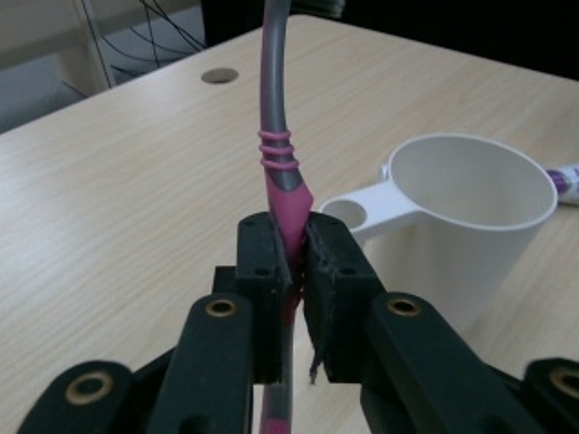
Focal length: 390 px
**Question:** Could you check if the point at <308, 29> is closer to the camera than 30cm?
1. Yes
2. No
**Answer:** 2

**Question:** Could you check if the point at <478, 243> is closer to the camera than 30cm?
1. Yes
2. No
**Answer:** 1

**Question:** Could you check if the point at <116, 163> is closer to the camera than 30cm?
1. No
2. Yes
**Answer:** 1

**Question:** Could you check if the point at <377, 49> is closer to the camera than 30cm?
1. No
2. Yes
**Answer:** 1

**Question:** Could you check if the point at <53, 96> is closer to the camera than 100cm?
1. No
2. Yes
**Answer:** 1

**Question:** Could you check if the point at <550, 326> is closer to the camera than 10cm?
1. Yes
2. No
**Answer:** 2

